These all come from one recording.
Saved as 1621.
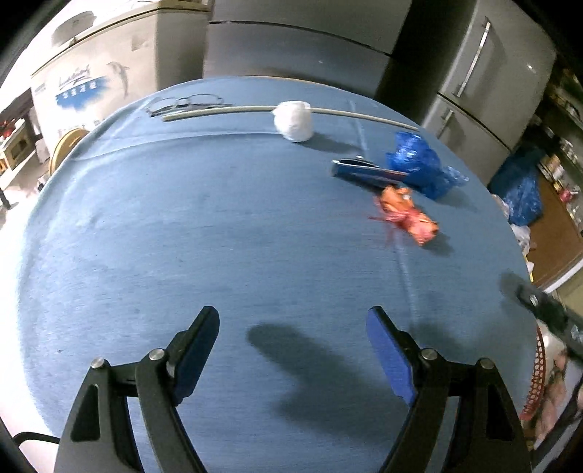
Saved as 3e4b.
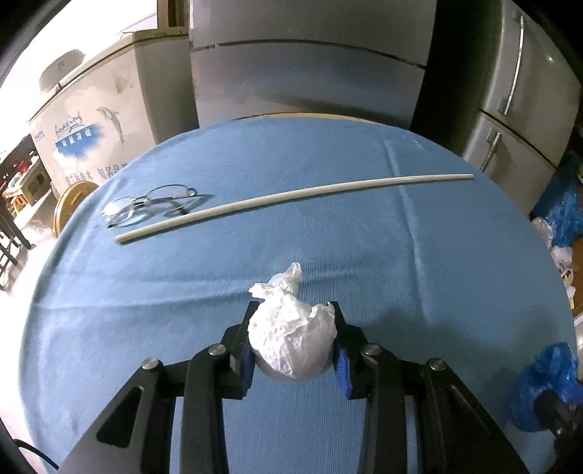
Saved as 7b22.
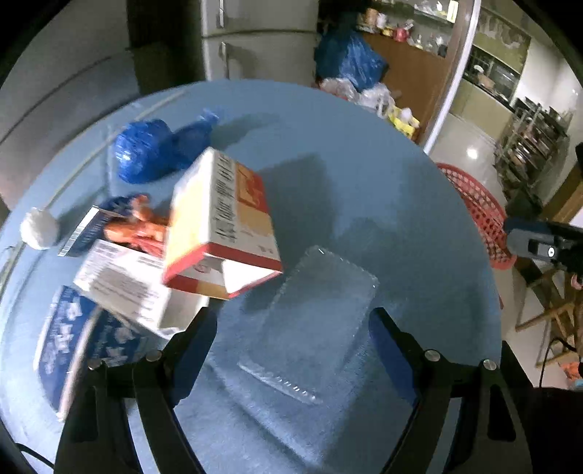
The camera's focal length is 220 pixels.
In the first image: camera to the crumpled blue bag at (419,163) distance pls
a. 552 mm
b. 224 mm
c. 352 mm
b.
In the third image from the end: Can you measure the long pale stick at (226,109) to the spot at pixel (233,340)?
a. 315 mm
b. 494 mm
a.
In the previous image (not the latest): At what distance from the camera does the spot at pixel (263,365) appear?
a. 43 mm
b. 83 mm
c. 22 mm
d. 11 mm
b.
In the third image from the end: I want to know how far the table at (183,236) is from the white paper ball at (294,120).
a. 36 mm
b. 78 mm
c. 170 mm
c.
